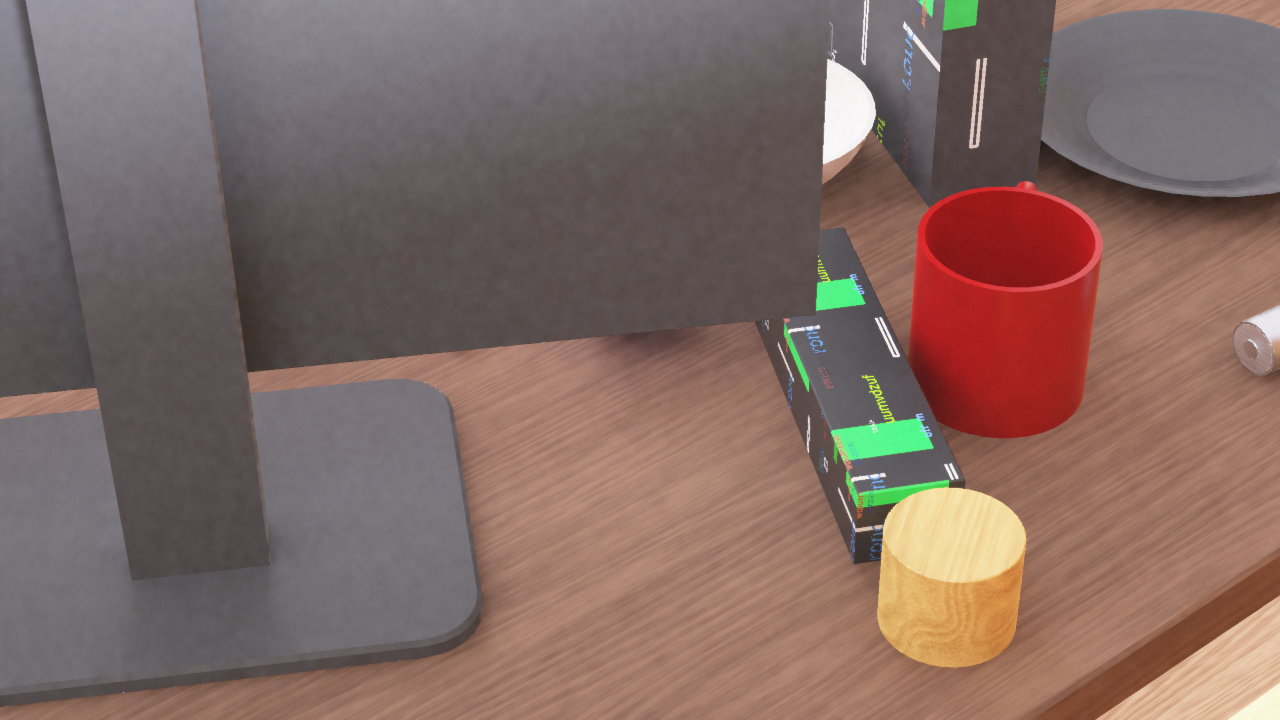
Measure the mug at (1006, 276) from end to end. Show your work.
Physical size ≈ 11.1 cm
Edges: (994, 437), (1014, 187)
Size in the image = √((1014 - 994)² + (437 - 187)²) = 251 px
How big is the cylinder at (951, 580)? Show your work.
Physical size ≈ 7.0 cm
Edges: (945, 666), (958, 488)
Size in the image = √((958 - 945)² + (666 - 488)²) = 178 px
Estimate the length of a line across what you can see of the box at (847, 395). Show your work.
Physical size ≈ 5.6 cm
Edges: (795, 420), (910, 367)
Size in the image = √((910 - 795)² + (420 - 367)²) = 127 px
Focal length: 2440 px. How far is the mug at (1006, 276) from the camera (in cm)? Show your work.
Depth = focal length · physical size / size in the image = 2440 · 11.1 / 251 = 107.9 cm
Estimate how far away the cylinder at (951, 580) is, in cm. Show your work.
Depth = focal length · physical size / size in the image = 2440 · 7.0 / 178 = 96.0 cm
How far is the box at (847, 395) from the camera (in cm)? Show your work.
Depth = focal length · physical size / size in the image = 2440 · 5.6 / 127 = 107.6 cm
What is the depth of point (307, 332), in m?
0.949
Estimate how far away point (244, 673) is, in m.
0.942
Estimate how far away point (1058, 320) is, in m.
1.025
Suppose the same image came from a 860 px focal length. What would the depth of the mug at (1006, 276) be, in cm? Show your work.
Depth = focal length · physical size / size in the image = 860 · 11.1 / 251 = 38.0 cm
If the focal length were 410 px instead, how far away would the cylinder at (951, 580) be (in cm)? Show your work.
Depth = focal length · physical size / size in the image = 410 · 7.0 / 178 = 16.1 cm
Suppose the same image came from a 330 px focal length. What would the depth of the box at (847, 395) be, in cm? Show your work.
Depth = focal length · physical size / size in the image = 330 · 5.6 / 127 = 14.6 cm
